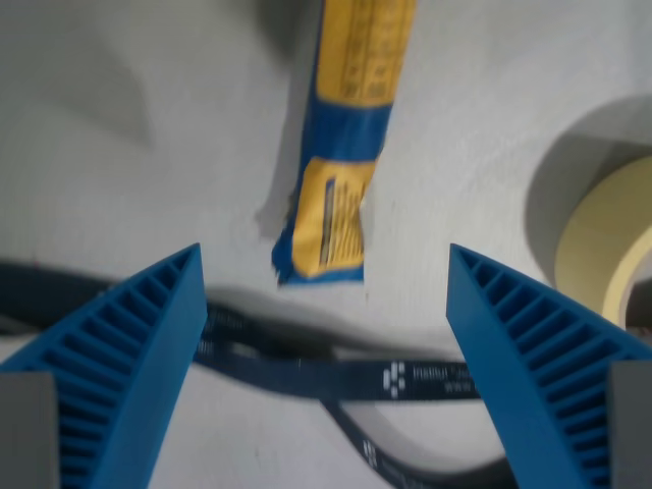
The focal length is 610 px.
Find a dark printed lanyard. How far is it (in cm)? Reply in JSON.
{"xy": [346, 376], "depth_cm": 28.6}
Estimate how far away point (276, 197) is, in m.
0.27
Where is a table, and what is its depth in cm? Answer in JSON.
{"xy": [132, 122], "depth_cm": 25.5}
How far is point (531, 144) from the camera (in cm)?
26.4
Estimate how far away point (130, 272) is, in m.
0.28
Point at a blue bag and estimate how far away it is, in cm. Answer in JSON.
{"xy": [341, 153], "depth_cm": 22.7}
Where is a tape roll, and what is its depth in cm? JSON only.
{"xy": [607, 260], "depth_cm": 24.0}
